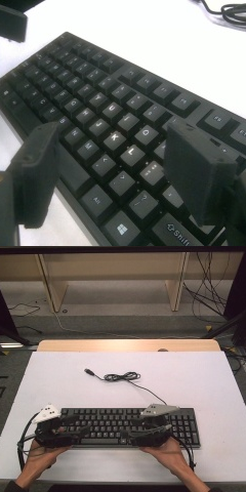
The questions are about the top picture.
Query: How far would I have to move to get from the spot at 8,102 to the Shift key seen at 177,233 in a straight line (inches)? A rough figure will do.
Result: ~8 inches.
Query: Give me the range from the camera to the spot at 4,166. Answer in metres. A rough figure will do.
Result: ~0.19 metres.
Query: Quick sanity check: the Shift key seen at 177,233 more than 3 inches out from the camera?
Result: Yep.
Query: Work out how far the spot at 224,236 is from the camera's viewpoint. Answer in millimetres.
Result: ~120 millimetres.
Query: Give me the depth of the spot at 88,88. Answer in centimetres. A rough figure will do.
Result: ~21 centimetres.
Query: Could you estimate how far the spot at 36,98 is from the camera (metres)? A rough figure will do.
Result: ~0.22 metres.
